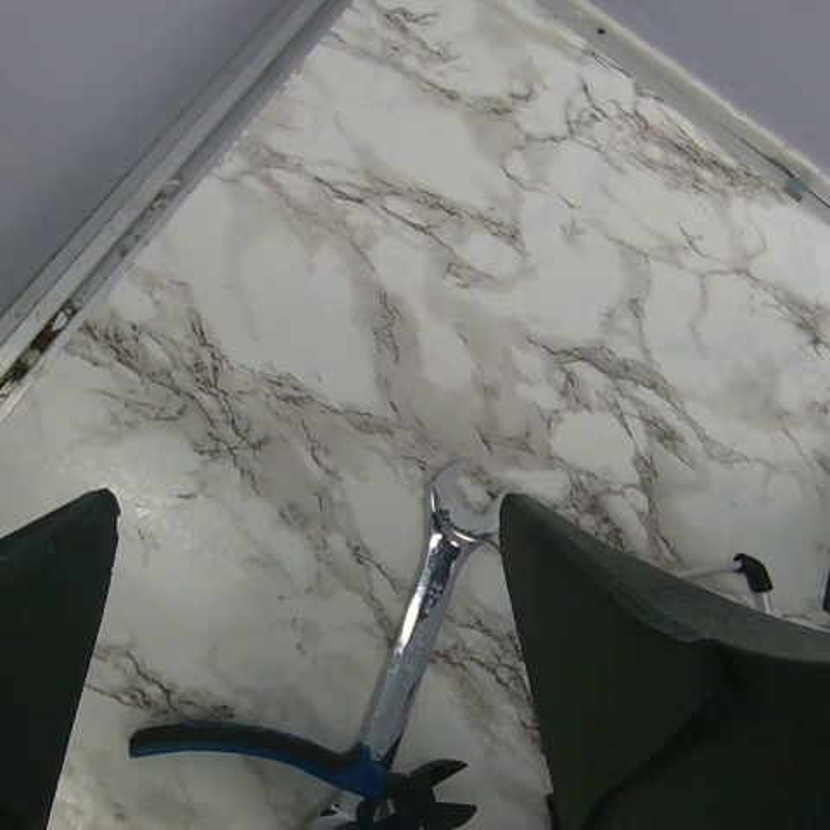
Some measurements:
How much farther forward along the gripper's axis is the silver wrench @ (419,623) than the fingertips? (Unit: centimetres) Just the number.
5.8
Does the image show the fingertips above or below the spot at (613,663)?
above
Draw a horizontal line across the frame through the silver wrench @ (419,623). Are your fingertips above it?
yes
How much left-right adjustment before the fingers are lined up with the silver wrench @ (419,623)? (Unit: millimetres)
47 right
